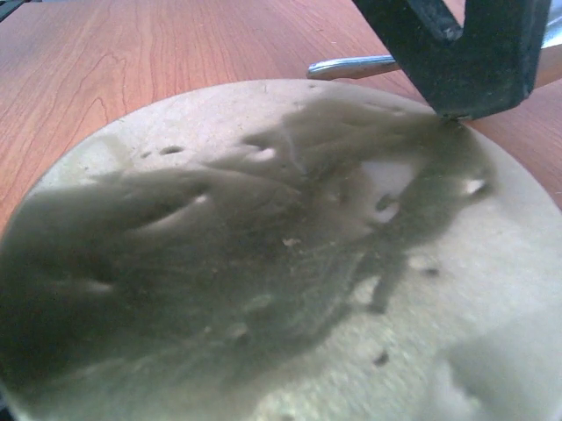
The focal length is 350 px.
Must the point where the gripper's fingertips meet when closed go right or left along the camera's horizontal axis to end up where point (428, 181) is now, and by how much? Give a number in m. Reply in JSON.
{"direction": "right", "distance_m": 0.022}

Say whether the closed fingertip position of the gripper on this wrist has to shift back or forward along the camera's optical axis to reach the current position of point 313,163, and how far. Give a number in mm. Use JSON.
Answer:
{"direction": "back", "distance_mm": 39}

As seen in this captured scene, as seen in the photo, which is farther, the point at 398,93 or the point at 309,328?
the point at 398,93

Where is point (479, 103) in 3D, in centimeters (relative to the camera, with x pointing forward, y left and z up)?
(6.4, -3.7, 2.0)

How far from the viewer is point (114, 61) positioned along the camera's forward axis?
0.887 feet

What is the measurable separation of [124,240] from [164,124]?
0.090ft

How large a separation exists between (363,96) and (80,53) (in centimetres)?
30.3

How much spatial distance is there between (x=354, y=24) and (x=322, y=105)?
320mm

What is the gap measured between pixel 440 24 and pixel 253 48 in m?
0.25

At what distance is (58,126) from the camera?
19.8 centimetres

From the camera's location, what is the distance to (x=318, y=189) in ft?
0.17

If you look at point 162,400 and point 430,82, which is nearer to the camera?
point 162,400

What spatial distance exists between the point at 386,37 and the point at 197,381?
0.07 meters

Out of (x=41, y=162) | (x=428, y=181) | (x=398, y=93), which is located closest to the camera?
(x=428, y=181)

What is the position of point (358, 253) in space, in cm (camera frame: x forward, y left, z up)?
(4.3, -1.0, -0.5)

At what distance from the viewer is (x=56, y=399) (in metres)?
0.03

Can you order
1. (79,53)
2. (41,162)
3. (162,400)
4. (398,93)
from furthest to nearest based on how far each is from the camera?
(79,53) → (398,93) → (41,162) → (162,400)

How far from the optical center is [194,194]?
52mm

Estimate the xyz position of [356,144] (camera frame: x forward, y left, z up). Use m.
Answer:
(0.061, -0.013, 0.012)

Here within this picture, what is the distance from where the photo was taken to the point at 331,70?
217 millimetres

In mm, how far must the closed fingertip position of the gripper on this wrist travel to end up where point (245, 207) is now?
57

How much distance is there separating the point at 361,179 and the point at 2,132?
0.23 meters

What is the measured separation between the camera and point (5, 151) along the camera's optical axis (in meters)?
0.18

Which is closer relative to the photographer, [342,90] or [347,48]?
[342,90]

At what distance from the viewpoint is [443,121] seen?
0.07 m

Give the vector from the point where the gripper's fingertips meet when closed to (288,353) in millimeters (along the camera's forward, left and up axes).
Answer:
(-62, 0, 20)

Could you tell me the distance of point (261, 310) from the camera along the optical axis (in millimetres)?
38
